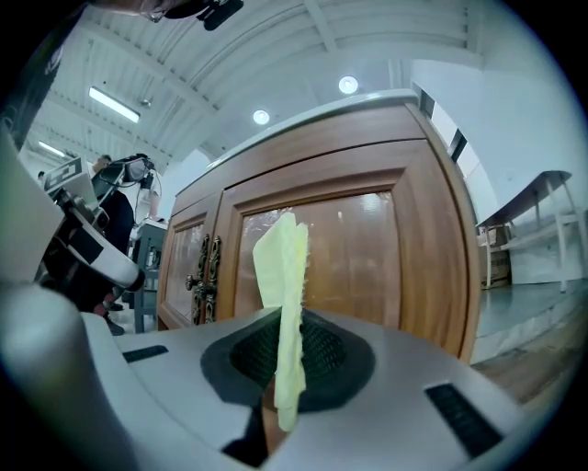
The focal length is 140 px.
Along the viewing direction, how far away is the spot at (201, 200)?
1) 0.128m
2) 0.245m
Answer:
2
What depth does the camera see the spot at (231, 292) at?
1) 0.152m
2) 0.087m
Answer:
1
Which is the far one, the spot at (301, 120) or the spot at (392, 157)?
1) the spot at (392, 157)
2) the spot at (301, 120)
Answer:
2
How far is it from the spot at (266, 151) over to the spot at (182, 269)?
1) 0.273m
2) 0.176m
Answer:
1
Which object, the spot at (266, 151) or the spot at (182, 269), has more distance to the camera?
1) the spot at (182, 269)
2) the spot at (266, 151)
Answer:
1
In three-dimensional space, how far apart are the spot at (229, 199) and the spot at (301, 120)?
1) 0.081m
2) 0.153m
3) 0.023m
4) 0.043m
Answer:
2
